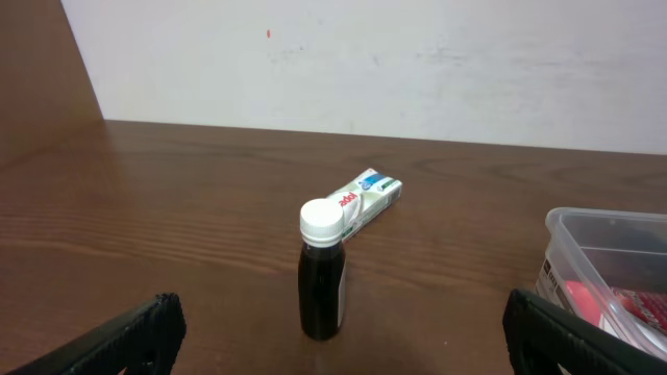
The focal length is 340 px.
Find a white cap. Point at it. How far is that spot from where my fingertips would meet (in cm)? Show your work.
Where the fingertips would meet: at (331, 308), depth ≈ 9.5 cm
White cap: at (323, 222), depth ≈ 22.6 cm
Ahead = object depth - fingertip depth = 22.6 - 9.5 = 13.1 cm
Right of the fingertips ≈ -0.7 cm
Down from the fingertips ≈ -1.1 cm
Total distance = sqrt(ahead^2 + right^2 + down^2) = sqrt(13.1^2 + (-0.7)^2 + (-1.1)^2) = 13.2 cm
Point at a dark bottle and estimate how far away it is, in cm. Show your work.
Location: (323, 253)
Edge pixels: (298, 269), (344, 269)
Span in pixels = 344 - 298 = 46 px
Real span ≈ 3.4 cm
Depth = focal length * real span / span in pixels = 340 * 3.4 / 46 = 25.1 cm
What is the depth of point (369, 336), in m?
0.27
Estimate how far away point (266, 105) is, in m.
0.61
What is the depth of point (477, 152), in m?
0.56
